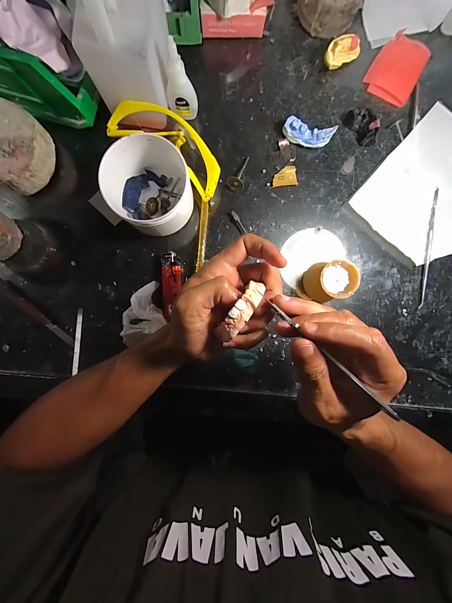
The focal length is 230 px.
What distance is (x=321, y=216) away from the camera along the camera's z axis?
12.14 inches

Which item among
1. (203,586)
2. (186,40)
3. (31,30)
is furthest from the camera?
(186,40)

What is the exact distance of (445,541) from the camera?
229 millimetres

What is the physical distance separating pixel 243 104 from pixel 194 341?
317 mm

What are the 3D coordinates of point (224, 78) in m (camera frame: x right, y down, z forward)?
(-0.002, -0.293, 0.306)

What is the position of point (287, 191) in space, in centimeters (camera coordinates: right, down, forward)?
(8.1, -14.5, 30.8)

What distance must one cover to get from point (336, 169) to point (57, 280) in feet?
1.30

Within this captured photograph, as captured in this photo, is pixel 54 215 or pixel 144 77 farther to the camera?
pixel 54 215

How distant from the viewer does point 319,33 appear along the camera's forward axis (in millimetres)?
303

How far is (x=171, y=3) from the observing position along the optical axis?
0.905ft

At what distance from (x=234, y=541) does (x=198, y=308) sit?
0.658 feet

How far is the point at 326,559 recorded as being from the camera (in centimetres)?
20.1

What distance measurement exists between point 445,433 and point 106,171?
520 millimetres

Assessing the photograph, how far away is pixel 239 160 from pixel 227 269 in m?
0.18

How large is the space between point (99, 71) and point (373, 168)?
0.34 m

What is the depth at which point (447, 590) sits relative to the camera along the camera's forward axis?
19.1 cm

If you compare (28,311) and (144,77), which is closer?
(144,77)

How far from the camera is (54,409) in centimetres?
23.5

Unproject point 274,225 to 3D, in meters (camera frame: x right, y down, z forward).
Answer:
(0.064, -0.101, 0.307)

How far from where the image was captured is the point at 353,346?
0.16 meters

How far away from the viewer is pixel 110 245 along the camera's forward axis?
299 mm

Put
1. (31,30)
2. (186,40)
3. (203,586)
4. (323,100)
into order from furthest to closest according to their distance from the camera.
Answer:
(323,100) → (186,40) → (31,30) → (203,586)
